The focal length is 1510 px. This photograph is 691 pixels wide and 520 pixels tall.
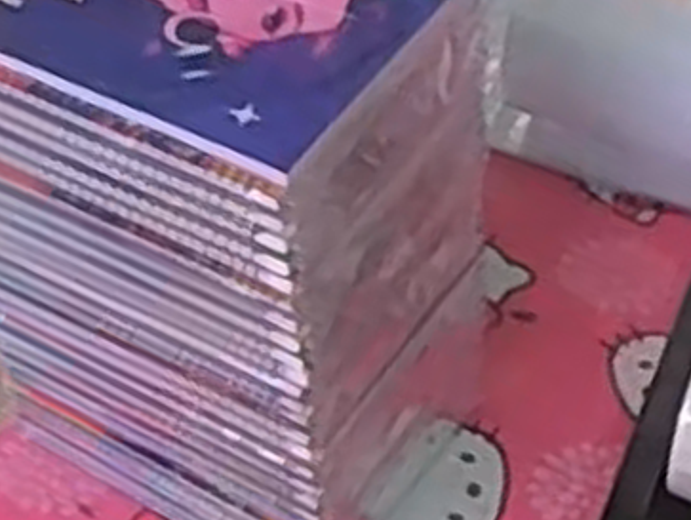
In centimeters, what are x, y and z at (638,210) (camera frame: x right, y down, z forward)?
(18.3, -3.1, 94.1)

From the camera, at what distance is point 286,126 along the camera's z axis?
0.563 m

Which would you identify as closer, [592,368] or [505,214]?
[592,368]

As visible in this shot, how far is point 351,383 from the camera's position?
67.1cm

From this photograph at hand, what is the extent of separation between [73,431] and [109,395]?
4.8 cm

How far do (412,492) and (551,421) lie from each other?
0.301 feet

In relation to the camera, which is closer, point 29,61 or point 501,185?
point 29,61

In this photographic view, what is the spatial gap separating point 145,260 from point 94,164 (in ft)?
0.189

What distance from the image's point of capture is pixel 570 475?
2.610 ft

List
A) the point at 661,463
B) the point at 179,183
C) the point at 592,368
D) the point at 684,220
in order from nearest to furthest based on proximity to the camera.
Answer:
the point at 179,183
the point at 661,463
the point at 592,368
the point at 684,220

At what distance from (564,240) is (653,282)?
0.062 meters

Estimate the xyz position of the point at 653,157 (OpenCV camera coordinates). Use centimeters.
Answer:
(19.1, -6.4, 93.2)

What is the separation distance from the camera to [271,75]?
0.583m

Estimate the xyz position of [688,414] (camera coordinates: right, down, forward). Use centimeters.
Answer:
(15.4, 6.9, 68.1)

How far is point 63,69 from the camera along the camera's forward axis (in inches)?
23.16

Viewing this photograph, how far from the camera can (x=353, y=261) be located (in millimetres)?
625

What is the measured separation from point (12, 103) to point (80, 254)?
91 mm

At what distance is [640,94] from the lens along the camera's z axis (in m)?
0.924

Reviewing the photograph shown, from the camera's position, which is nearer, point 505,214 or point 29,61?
point 29,61

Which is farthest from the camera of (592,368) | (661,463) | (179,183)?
(592,368)

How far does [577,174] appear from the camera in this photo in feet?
3.196

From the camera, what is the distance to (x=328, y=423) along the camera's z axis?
0.668 m

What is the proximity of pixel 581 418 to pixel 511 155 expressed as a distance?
0.744ft
